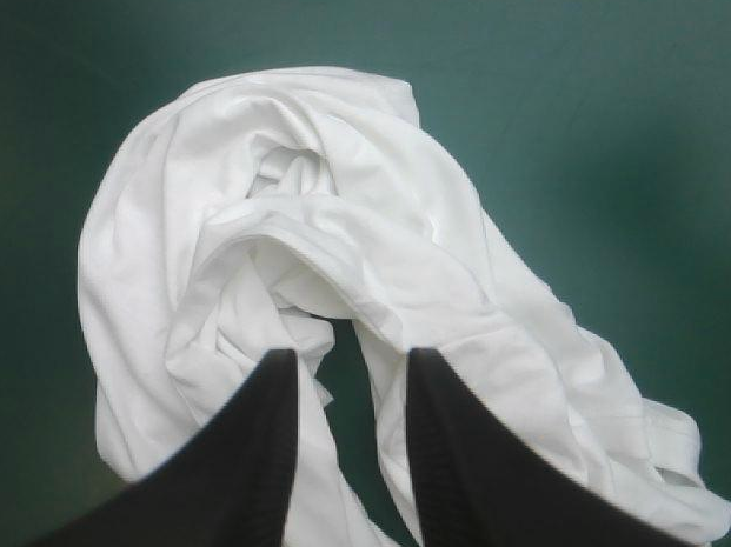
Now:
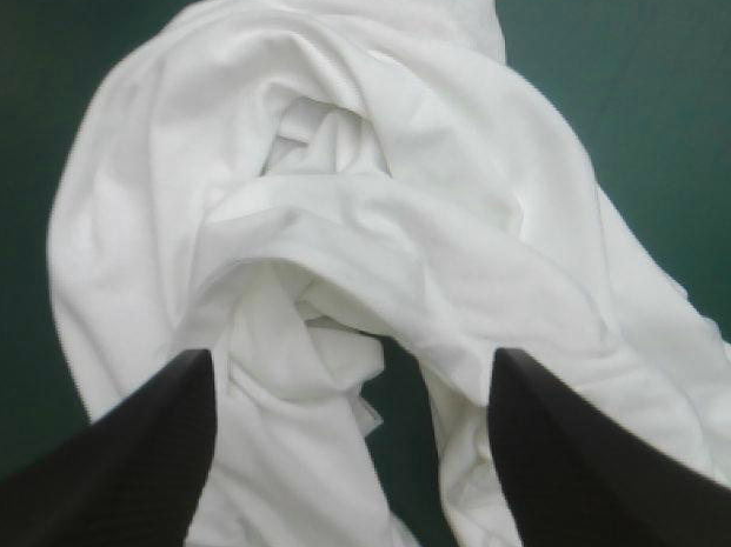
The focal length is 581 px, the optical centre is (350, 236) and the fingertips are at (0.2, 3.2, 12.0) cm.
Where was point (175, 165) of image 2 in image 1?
[183, 190]
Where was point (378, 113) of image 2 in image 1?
[331, 153]
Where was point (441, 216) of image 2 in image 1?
[374, 222]
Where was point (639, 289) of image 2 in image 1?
[513, 280]
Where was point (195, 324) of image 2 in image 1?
[195, 296]
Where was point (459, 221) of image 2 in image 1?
[386, 225]
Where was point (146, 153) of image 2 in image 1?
[161, 182]
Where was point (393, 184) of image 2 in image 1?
[341, 201]
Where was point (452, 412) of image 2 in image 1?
[385, 380]
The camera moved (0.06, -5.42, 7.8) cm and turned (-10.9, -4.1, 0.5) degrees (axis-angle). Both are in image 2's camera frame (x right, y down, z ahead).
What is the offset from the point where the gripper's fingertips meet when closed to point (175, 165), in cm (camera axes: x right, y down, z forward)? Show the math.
In image 1: (183, 190)
Lens distortion: small
Without the rotation = (183, 190) rotated by (10.9, 4.1, -0.5) degrees = (222, 79)
Parallax in y = 79 - 165 = -86 px
Pixels from centre = 79 - 236 = -157 px
Depth = (focal length × move down - pixels from centre × move ahead) / parallax = (581 × (-5.42) - (-157) × 7.8) / (-86) = (-3149.02 - (-1224.6)) / (-86) = -1924.42 / (-86) = 22.4 cm
Right of the camera = (x - centre x) × depth / focal length = (175 - 350) × 22.4 / 581 = -6.7 cm
Down from the camera = (y - centre y) × depth / focal length = (165 - 236) × 22.4 / 581 = -2.7 cm
From the fingertips = (right, down, depth) - fingertips = (-6.7, -2.7, 22.4) - (0.2, 3.2, 12.0) = (-6.9, -5.9, 10.4) cm
Between the fingers? no
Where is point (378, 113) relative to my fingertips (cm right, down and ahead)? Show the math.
In image 1: (331, 153)
Lens distortion: small
Without the rotation = (331, 153) rotated by (10.9, 4.1, -0.5) degrees = (372, 36)
Parallax in y = 36 - 113 = -77 px
Pixels from centre = 36 - 236 = -200 px
Depth = (focal length × move down - pixels from centre × move ahead) / parallax = (581 × (-5.42) - (-200) × 7.8) / (-77) = (-3149.02 - (-1560)) / (-77) = -1589.02 / (-77) = 20.6 cm
Right of the camera = (x - centre x) × depth / focal length = (378 - 350) × 20.6 / 581 = 1.0 cm
Down from the camera = (y - centre y) × depth / focal length = (113 - 236) × 20.6 / 581 = -4.4 cm
From the fingertips = (right, down, depth) - fingertips = (1.0, -4.4, 20.6) - (0.2, 3.2, 12.0) = (0.8, -7.6, 8.6) cm
Between the fingers? no
